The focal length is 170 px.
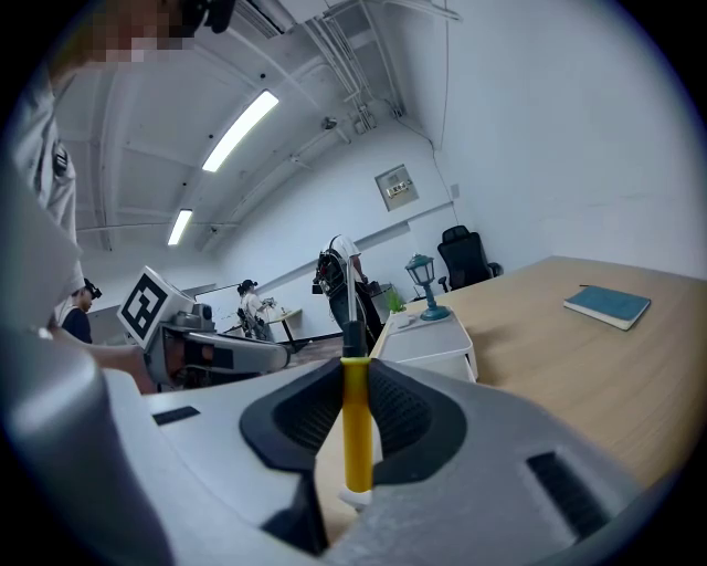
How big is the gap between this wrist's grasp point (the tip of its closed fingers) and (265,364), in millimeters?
86

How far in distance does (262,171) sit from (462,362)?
3512 mm

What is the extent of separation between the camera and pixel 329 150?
2.375 metres

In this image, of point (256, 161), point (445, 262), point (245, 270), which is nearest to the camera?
point (445, 262)

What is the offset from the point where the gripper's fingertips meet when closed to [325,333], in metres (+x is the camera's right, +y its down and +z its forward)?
(-0.540, 1.013, 2.983)

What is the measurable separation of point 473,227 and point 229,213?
4.375 m

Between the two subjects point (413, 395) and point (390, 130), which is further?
point (390, 130)

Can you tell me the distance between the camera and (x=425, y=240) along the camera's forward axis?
83.84 inches

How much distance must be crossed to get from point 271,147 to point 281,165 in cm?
33.7

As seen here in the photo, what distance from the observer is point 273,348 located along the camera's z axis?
143 millimetres

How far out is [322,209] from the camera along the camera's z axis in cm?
261.2

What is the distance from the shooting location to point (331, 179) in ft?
8.052

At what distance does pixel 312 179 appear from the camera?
2.579m

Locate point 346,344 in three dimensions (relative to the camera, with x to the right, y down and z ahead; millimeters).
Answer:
(-5, 44, 106)

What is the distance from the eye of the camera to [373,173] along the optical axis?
2.206 meters

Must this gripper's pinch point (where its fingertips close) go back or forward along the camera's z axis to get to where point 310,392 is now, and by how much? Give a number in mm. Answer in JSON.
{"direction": "back", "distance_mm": 33}

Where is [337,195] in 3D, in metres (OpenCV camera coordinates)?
(-0.256, -1.321, 2.471)

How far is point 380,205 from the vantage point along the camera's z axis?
7.419 ft

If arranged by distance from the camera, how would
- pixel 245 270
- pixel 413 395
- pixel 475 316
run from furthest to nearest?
1. pixel 245 270
2. pixel 475 316
3. pixel 413 395

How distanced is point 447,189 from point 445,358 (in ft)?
7.540

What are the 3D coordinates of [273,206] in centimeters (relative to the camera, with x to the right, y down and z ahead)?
(-159.5, -143.2, 296.5)

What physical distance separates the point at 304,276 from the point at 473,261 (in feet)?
8.856

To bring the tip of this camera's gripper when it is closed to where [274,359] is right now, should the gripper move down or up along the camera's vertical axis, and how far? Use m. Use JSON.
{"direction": "down", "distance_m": 0.025}

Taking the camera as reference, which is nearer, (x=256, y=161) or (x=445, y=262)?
(x=445, y=262)

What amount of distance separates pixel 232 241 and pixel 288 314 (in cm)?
251.7

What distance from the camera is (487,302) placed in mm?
540

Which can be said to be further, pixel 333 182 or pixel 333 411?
pixel 333 182
